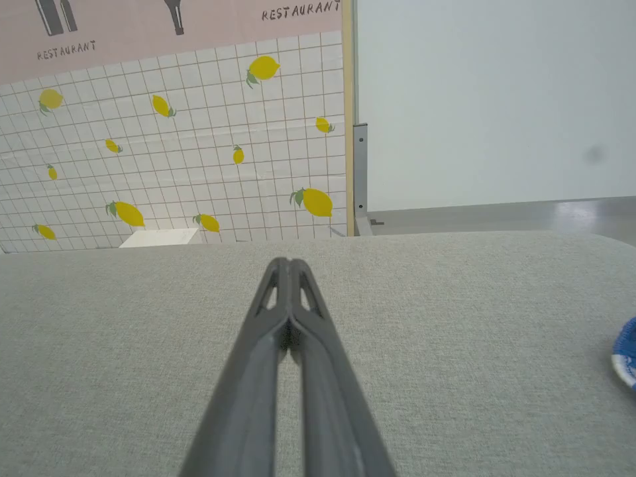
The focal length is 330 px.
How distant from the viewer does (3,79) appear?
75.0cm

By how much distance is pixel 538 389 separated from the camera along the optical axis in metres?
0.231

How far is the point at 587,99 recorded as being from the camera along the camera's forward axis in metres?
0.953

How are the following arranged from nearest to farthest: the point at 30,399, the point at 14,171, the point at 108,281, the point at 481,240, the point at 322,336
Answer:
the point at 322,336 → the point at 30,399 → the point at 108,281 → the point at 481,240 → the point at 14,171

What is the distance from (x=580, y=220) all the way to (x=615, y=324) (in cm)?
102.5

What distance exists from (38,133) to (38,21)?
29.0 centimetres

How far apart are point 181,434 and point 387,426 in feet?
0.435

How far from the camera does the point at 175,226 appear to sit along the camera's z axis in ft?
3.175

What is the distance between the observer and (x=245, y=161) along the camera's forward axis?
2.843ft

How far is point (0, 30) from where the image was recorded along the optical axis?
2.277ft

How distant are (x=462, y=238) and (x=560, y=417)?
0.238 m

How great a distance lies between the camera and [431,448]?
19.8 cm

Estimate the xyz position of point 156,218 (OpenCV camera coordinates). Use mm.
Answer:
(-498, -61, 958)

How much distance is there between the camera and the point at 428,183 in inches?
42.45

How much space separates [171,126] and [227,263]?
0.607m

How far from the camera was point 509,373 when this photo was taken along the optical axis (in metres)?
0.242

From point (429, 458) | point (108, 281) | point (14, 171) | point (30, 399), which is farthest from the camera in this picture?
point (14, 171)

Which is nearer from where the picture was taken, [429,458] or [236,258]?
[429,458]

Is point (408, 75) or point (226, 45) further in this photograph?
point (408, 75)

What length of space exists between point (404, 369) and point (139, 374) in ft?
0.665

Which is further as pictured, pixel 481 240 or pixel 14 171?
pixel 14 171

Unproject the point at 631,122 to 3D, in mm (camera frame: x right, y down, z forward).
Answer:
(871, -323, 981)

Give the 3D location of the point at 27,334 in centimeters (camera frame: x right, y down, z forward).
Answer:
(-28.4, 9.6, 28.5)
